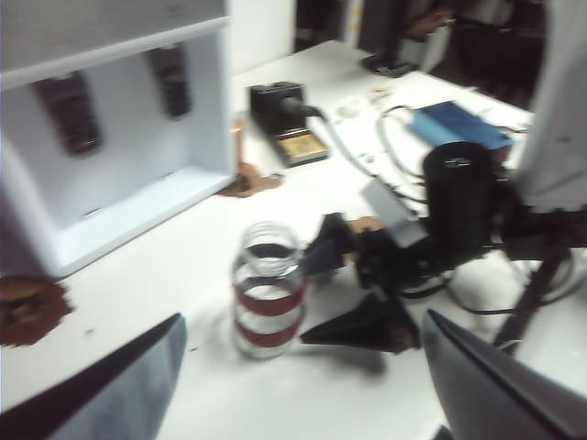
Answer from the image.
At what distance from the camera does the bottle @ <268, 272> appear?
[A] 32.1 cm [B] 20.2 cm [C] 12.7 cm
[A]
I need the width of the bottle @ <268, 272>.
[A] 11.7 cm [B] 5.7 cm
[B]
